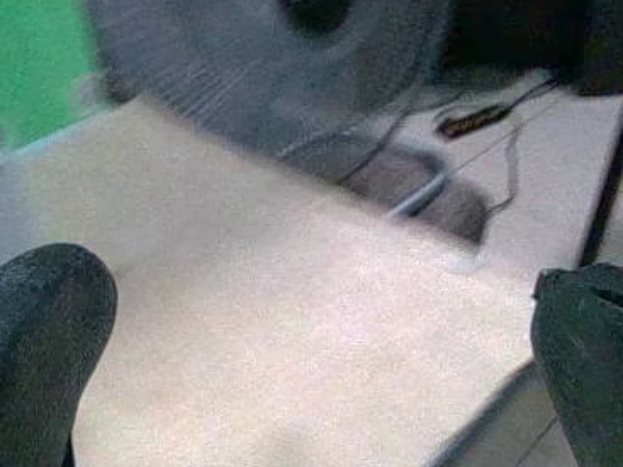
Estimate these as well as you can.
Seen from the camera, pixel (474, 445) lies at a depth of 25 cm.
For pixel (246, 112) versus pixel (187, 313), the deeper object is pixel (246, 112).
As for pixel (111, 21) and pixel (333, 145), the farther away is pixel (333, 145).
